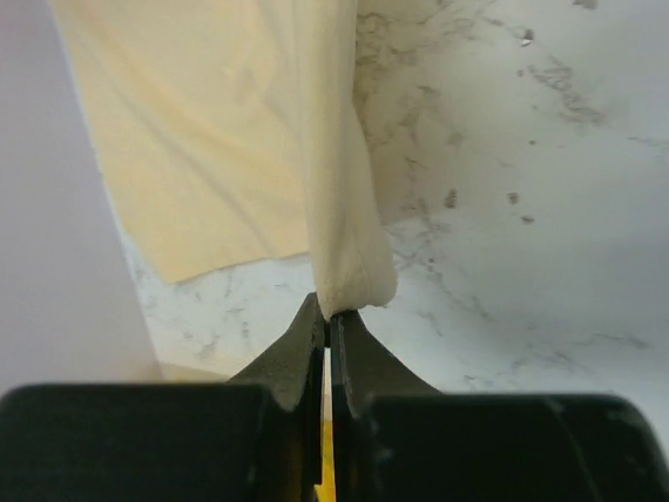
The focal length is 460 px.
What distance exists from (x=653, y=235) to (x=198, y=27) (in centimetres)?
33.3

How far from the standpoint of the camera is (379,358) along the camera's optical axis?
92 millimetres

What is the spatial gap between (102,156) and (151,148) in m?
0.142

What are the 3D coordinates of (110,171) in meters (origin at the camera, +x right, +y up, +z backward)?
(-0.270, 0.096, -0.550)

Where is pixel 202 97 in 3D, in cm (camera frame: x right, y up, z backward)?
(-10.8, 12.6, -37.5)

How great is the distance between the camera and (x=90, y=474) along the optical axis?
0.100 ft

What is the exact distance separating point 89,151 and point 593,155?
0.570 metres

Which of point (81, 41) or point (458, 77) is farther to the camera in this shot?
point (81, 41)

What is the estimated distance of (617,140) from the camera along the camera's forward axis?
0.183m

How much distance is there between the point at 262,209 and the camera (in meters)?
0.359

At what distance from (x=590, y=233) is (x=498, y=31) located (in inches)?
3.90

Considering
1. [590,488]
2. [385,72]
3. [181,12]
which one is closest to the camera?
[590,488]

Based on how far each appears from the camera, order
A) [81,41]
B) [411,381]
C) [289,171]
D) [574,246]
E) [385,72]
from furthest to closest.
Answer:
[81,41] → [289,171] → [385,72] → [574,246] → [411,381]

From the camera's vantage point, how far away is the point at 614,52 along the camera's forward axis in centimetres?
17.6

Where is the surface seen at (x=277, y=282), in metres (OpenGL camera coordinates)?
(-0.046, -0.025, -0.372)

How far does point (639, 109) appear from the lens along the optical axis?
17.5cm

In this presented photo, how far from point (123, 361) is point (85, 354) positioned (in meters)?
0.048

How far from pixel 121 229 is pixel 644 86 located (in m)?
0.565

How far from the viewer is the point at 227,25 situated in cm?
32.9

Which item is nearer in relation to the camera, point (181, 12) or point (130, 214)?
point (181, 12)

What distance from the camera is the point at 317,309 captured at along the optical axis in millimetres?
127

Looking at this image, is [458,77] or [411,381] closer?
[411,381]

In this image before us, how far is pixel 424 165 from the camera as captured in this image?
24.8 centimetres
